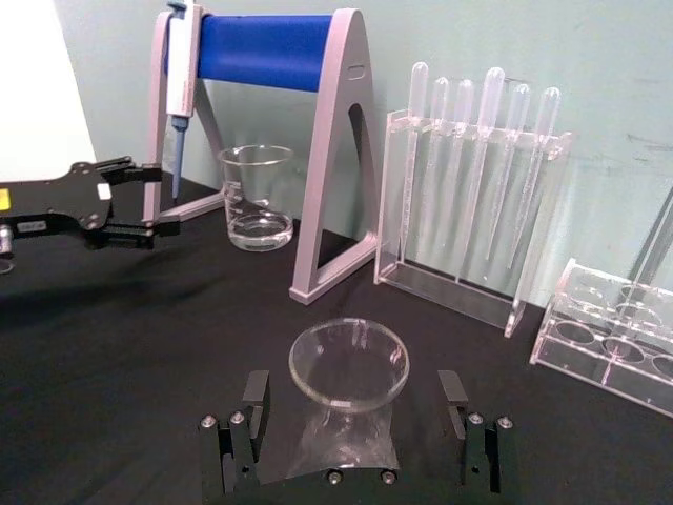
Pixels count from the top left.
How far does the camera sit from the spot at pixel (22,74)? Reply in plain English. The depth of the spot at pixel (22,74) is 83.0 cm.
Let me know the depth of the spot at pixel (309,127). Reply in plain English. The spot at pixel (309,127) lies at roughly 54.8 cm from the camera.
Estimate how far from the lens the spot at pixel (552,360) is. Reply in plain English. The distance from the camera to the spot at pixel (552,360) is 35.7 cm.
